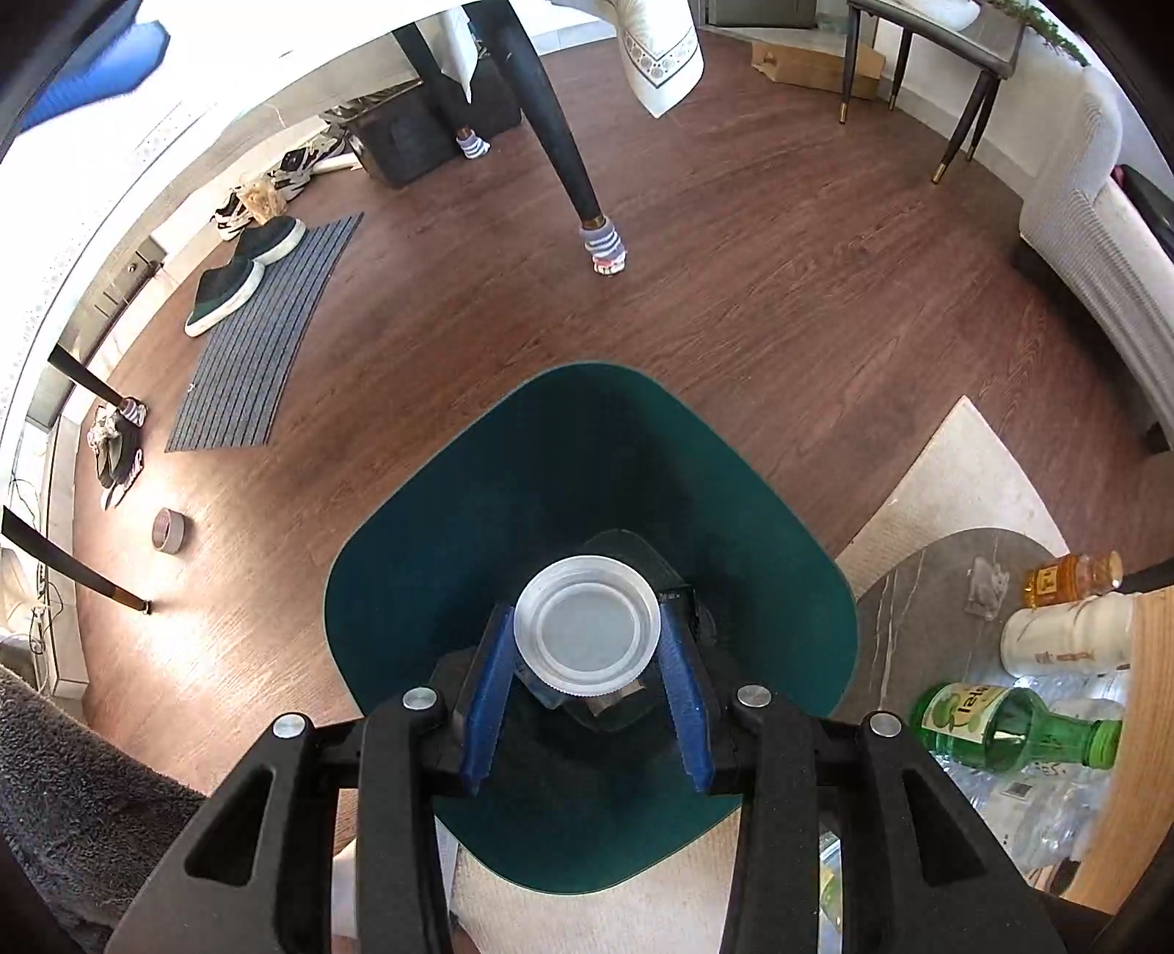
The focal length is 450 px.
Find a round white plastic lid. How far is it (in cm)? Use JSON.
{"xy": [588, 632], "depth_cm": 11.7}
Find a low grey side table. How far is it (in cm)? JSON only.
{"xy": [918, 588], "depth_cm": 30.1}
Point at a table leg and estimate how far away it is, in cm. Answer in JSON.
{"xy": [566, 133], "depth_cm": 38.6}
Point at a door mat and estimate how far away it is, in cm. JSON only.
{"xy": [265, 338], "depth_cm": 68.0}
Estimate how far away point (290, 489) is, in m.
0.567
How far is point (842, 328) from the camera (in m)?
0.531
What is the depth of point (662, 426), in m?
0.244
